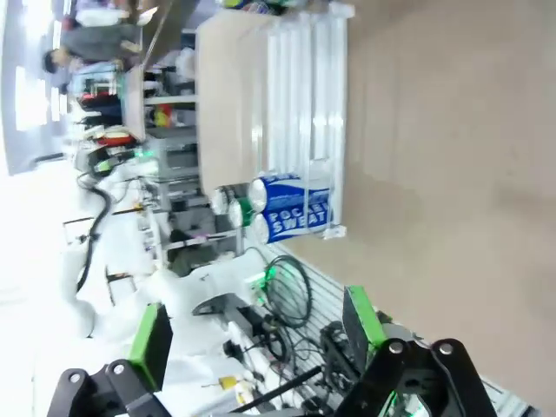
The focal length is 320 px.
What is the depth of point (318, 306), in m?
0.887
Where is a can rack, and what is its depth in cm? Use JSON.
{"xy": [296, 56], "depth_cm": 53.0}
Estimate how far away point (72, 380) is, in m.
0.082
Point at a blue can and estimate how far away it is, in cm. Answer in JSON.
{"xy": [273, 226], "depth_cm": 46.7}
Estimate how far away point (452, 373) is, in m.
0.081
